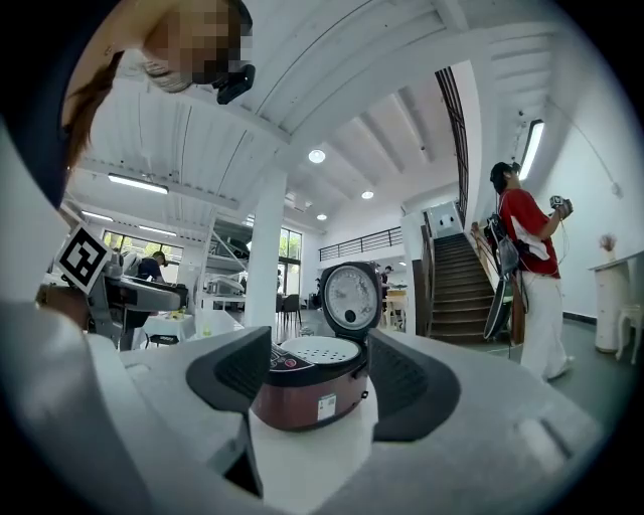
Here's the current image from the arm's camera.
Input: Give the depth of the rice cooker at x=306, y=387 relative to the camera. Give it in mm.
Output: 225 millimeters.
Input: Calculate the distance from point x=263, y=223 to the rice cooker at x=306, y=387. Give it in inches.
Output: 61.4 inches.
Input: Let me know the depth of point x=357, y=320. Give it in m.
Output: 0.493 meters.
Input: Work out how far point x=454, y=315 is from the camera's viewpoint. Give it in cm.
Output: 186.6 centimeters.
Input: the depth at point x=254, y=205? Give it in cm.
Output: 262.8 centimeters.
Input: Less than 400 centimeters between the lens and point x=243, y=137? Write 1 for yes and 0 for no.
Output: 1
